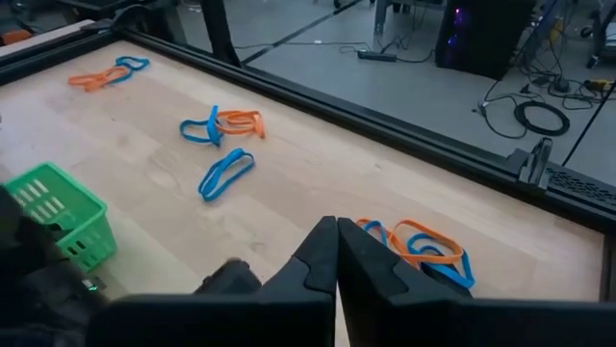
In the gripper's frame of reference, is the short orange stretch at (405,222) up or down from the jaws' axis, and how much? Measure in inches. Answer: Down: 3.6 inches.
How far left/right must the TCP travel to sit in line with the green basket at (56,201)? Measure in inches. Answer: Left: 10.7 inches.
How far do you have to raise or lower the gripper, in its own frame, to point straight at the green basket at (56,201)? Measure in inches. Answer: Down: 3.2 inches.
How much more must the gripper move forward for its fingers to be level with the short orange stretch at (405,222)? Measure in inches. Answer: About 6.6 inches.
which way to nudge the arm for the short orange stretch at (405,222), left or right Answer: Right.
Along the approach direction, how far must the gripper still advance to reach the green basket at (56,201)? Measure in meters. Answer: About 0.190 meters.
